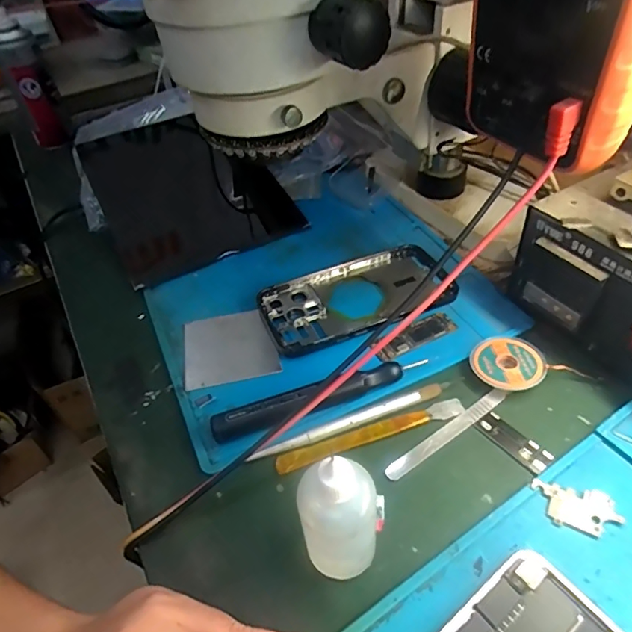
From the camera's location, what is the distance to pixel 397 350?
329mm

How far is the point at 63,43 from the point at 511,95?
2.808 feet

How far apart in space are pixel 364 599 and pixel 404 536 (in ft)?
0.12

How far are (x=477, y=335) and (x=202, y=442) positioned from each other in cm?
20.0

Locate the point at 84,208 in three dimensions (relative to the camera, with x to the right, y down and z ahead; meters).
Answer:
(-0.218, -0.101, 0.447)

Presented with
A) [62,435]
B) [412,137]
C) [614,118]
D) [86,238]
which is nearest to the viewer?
[614,118]

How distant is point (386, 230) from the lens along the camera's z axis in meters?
0.43

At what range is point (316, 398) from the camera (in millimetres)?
263

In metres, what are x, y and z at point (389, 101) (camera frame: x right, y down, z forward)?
(0.051, -0.148, 0.328)

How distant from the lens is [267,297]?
1.211ft

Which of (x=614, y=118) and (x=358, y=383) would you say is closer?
(x=614, y=118)

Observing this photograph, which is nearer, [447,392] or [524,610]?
[524,610]

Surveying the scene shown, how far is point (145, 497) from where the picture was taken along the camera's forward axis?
273 millimetres

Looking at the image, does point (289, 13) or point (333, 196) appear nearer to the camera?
point (289, 13)

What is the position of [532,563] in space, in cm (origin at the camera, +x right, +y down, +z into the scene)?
(10.2, 11.7, 22.5)

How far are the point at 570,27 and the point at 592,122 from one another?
0.04 meters

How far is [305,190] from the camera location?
1.570 feet

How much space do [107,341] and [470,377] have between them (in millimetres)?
270

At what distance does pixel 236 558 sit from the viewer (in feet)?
0.80

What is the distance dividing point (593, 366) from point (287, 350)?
0.20 metres

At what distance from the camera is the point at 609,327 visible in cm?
28.5

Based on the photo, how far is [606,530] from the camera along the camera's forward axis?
0.24 meters

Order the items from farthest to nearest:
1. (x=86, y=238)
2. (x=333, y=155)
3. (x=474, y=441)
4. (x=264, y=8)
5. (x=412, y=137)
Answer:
(x=333, y=155) > (x=86, y=238) > (x=412, y=137) > (x=474, y=441) > (x=264, y=8)
